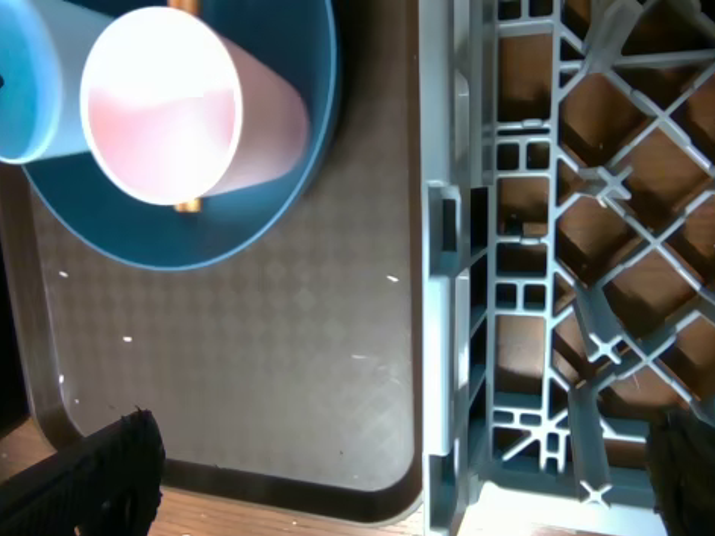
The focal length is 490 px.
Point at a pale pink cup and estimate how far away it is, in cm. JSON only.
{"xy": [193, 116], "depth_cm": 24.7}
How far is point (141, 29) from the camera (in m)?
0.196
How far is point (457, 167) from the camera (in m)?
0.169
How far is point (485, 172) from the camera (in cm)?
22.5
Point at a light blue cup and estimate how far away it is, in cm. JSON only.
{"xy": [35, 35], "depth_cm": 20.4}
